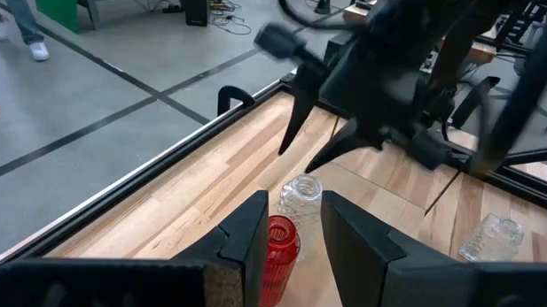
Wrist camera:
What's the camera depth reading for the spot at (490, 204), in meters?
0.588
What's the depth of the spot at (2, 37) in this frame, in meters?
2.587
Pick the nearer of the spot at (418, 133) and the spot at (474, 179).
spot at (418, 133)
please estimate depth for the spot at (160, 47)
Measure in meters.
2.906
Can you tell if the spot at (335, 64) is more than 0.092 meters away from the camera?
Yep
